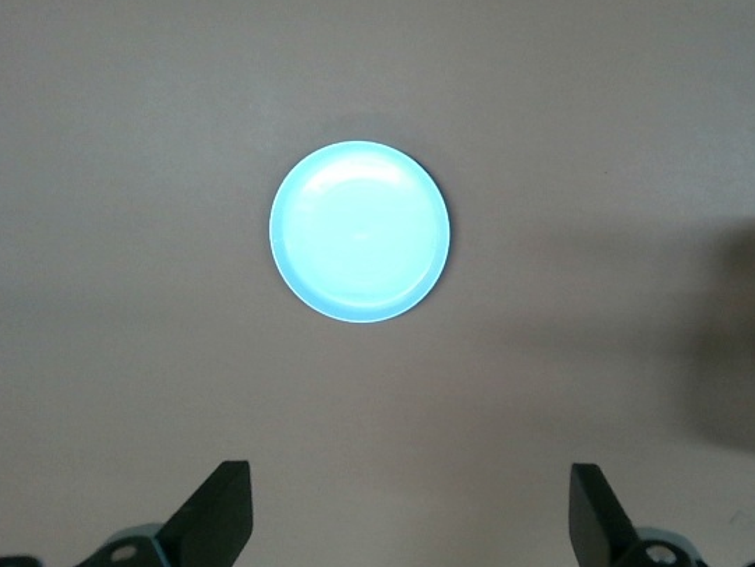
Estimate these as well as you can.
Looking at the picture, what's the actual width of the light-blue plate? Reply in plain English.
18.7 cm, roughly.
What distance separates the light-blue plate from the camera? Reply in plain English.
I'd say 56.5 cm.
